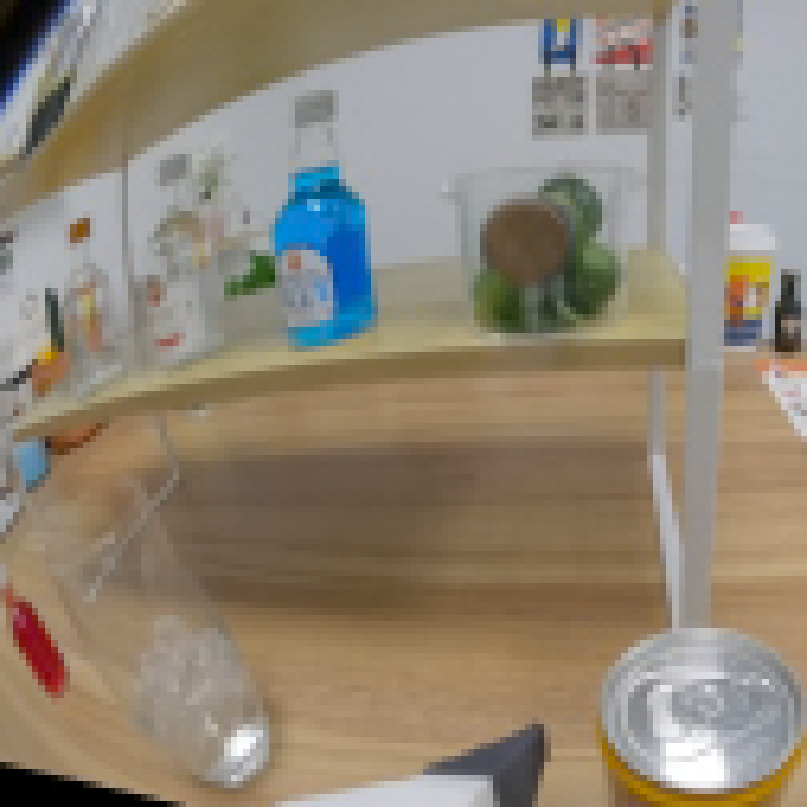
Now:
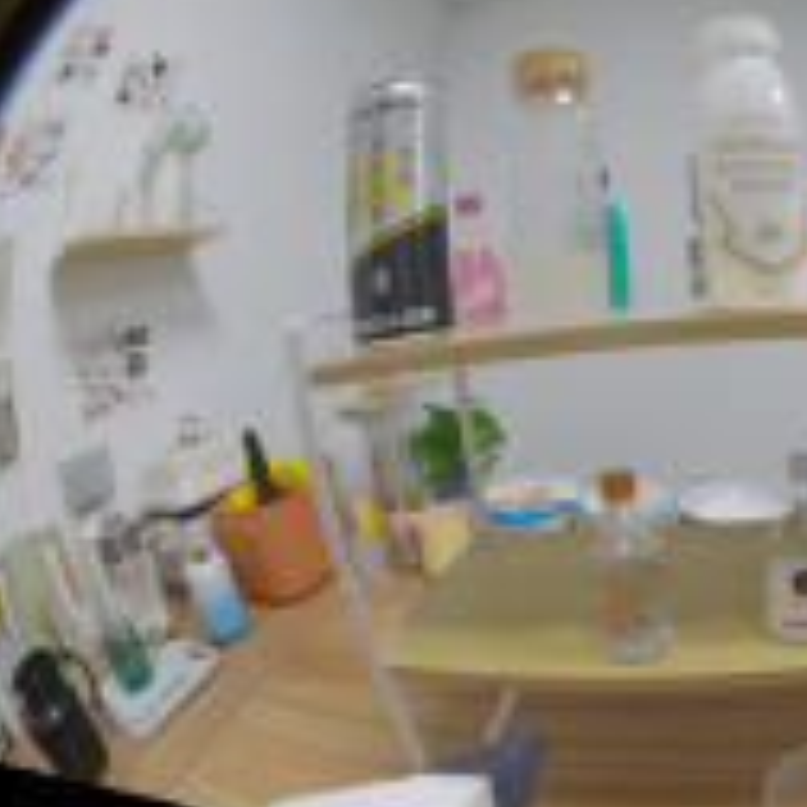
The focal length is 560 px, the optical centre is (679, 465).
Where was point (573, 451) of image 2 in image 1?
hidden
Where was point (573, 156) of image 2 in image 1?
out of view
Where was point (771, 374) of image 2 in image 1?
hidden
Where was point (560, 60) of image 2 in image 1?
out of view
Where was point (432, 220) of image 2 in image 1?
out of view
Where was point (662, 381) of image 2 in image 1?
hidden
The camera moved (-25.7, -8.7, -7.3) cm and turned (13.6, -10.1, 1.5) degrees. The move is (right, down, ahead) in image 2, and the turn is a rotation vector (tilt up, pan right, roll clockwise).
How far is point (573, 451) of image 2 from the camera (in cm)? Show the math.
Match in image 1: hidden, so can't triangulate
Estimated depth: about 214.3 cm
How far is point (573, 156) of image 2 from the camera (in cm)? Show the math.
Match in image 1: out of view, so can't triangulate
Estimated depth: about 22.1 cm
